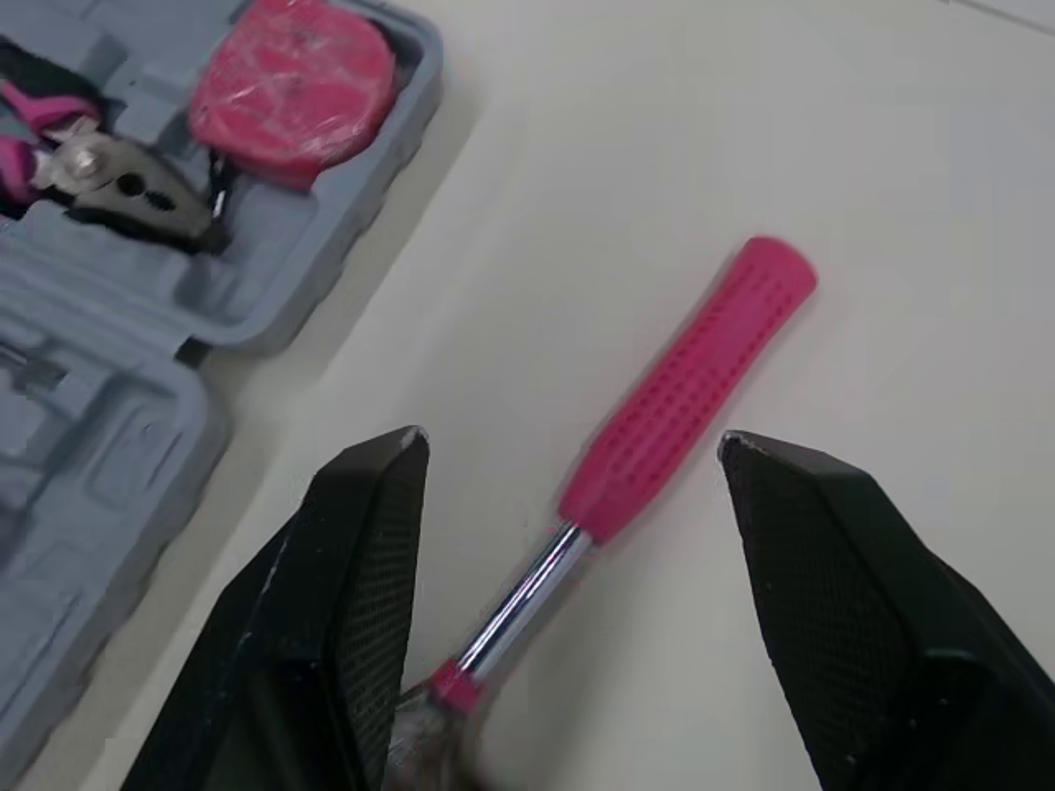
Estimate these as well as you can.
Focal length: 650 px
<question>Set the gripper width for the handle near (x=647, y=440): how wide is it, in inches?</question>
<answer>0.8</answer>
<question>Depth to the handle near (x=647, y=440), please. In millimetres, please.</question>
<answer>171</answer>
